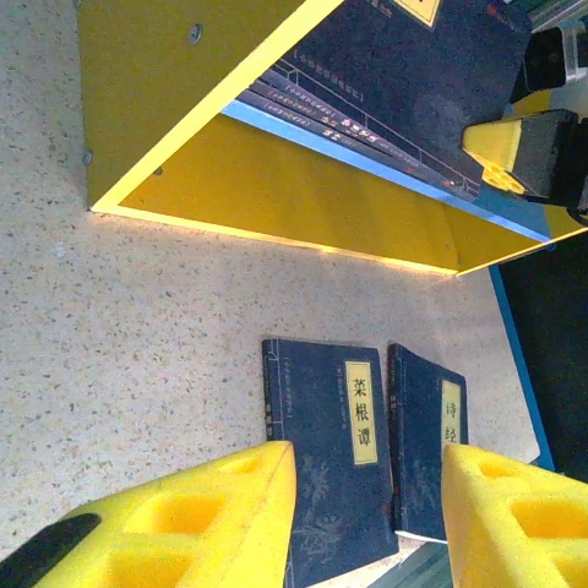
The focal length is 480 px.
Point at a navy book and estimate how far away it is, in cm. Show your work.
Location: (428, 395)
Endpoints: (426, 360), (432, 539)
Span in pixels = sqrt((432 - 426)**2 + (539 - 360)**2) = 179 px
Actual span ~ 18.1 cm
Distance from the camera = focal length * actual span / span in pixels = 480 * 18.1 / 179 = 48.5 cm
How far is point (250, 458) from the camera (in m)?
0.081
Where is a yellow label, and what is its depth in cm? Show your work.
Location: (357, 370)
Endpoints: (357, 362), (366, 463)
Span in pixels = sqrt((366 - 357)**2 + (463 - 362)**2) = 101 px
Actual span ~ 9.1 cm
Distance from the camera = focal length * actual span / span in pixels = 480 * 9.1 / 101 = 43.2 cm
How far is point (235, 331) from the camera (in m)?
0.373
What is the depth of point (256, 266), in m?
0.409
